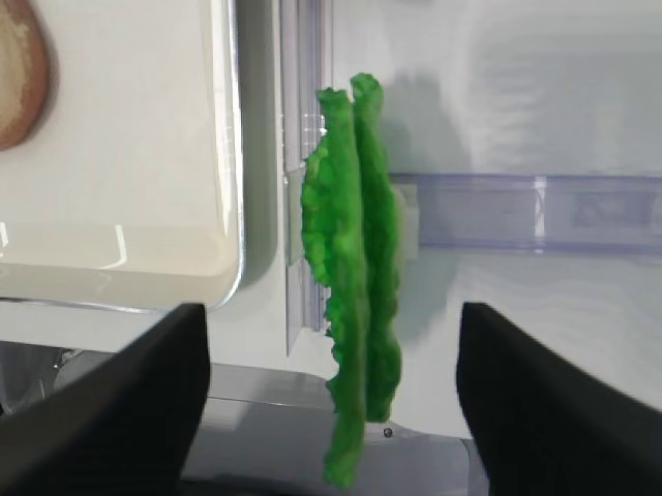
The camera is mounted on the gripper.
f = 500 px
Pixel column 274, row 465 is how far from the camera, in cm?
55.0 centimeters
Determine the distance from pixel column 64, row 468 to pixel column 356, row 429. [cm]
7.1 centimeters
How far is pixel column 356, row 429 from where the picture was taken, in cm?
11.7 centimeters
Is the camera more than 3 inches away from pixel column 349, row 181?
yes
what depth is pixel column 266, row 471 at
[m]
0.554 meters
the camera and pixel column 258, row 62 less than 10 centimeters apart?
no
